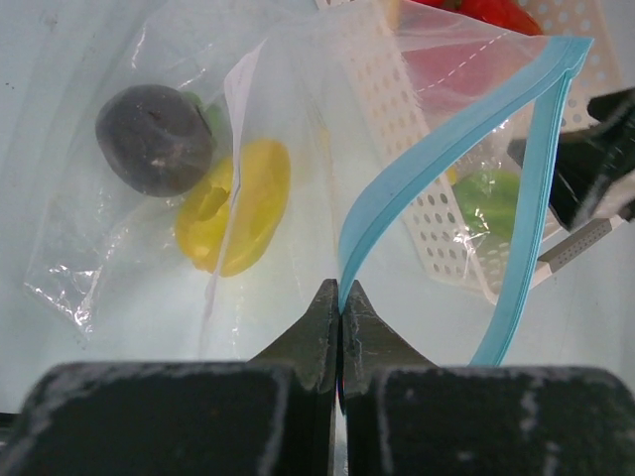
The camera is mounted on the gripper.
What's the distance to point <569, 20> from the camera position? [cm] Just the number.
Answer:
35.1
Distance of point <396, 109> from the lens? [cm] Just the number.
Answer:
33.0
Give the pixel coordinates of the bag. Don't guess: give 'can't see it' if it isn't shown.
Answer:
<311, 198>
